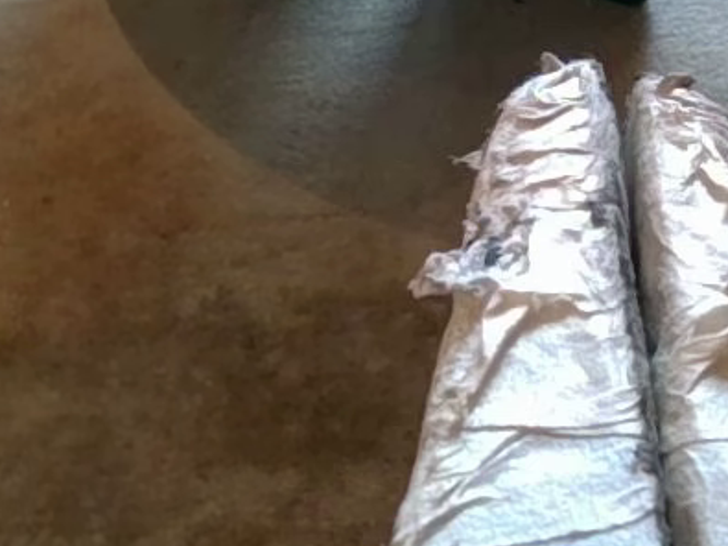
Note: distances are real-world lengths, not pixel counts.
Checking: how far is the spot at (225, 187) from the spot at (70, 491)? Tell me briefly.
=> About 0.264 meters apart.
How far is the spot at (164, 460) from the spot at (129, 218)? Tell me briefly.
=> Just about 0.214 meters.
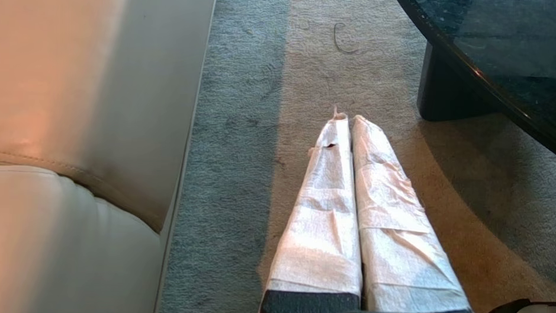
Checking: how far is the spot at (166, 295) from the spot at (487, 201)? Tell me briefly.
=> About 0.601 meters apart.
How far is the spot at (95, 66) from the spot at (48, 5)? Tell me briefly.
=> Just about 0.079 meters.
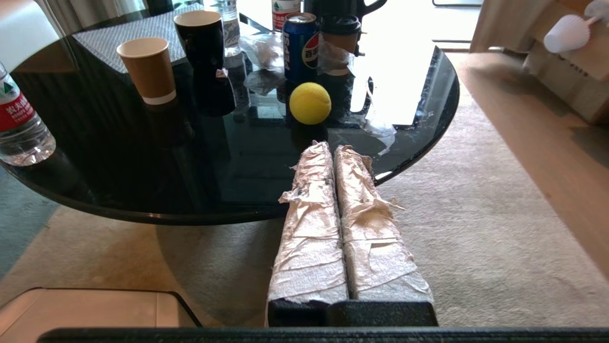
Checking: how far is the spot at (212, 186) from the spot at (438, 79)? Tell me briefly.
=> About 0.498 meters apart.
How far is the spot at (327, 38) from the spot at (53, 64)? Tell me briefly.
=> Just about 0.586 meters.
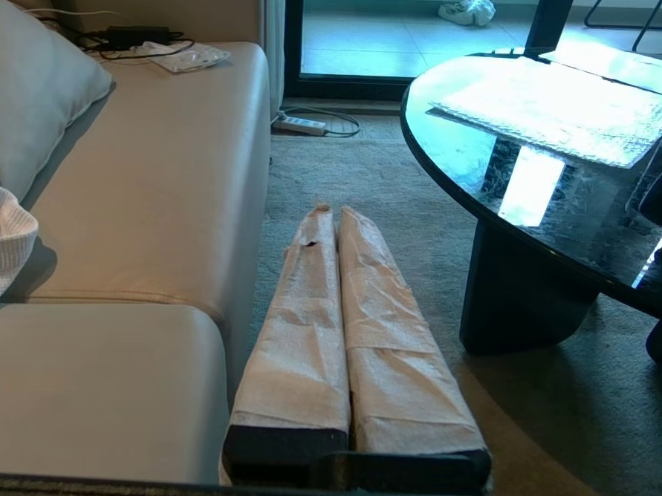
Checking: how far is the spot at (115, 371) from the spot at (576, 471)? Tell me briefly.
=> About 0.753 meters apart.
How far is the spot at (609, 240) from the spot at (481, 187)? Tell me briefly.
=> Just about 0.151 meters.
